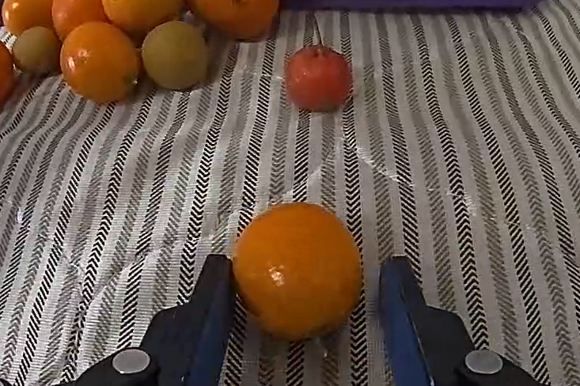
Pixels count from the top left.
For a narrow frame that holds only half the photo, right or left, which half should go in so the part of the striped cloth at pixel <575, 200> is excluded?
Left.
Which way should a virtual pan shift the view, right or left, so that the striped cloth at pixel <575, 200> drifts toward the edge?
Left.
